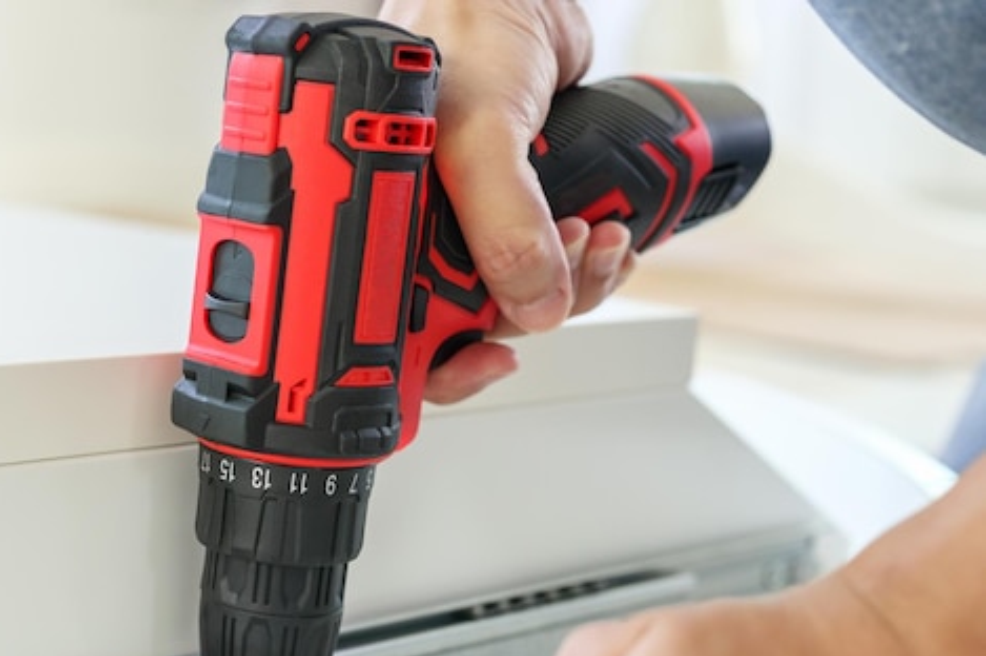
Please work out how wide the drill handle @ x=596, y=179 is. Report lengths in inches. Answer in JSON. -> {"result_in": 1.8}
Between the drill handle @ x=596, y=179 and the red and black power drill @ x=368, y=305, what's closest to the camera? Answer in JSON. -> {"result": "red and black power drill"}
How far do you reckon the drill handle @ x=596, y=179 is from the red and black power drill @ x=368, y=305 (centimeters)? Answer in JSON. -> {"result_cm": 12.6}
